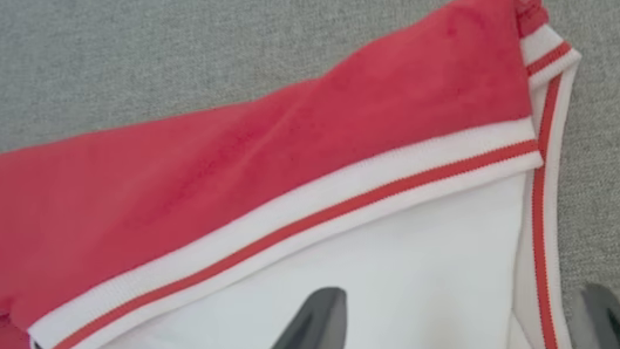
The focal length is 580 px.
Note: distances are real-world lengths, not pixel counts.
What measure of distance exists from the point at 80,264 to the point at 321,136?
92 mm

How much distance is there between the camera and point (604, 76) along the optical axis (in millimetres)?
176

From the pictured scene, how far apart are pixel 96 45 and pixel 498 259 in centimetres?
20.2

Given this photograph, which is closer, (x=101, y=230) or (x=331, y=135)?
(x=331, y=135)

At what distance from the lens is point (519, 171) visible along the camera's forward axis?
0.534 ft

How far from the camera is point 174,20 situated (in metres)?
0.272

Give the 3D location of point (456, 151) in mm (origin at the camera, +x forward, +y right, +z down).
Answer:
(169, 42, -8)

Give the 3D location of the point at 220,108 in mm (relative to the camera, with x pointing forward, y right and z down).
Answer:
(227, -29, -22)

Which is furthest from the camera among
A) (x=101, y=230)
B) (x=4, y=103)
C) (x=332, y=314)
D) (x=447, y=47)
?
(x=4, y=103)

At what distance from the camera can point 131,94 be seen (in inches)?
10.38

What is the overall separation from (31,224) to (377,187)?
0.448ft

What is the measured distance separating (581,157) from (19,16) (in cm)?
26.6

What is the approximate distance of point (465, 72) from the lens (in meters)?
0.172

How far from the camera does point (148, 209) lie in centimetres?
20.9

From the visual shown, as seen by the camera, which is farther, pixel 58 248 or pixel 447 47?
pixel 58 248

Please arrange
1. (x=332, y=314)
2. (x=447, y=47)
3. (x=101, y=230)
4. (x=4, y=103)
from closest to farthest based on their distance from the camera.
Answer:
(x=332, y=314) < (x=447, y=47) < (x=101, y=230) < (x=4, y=103)

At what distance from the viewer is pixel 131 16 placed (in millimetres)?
285

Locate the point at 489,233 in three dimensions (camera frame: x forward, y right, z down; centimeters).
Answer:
(16.4, 5.1, 1.6)

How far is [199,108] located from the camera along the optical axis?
243mm

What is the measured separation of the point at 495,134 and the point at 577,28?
55 millimetres

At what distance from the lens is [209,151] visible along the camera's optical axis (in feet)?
0.686

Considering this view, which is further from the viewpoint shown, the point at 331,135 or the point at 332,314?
the point at 331,135

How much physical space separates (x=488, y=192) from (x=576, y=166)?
0.030 metres
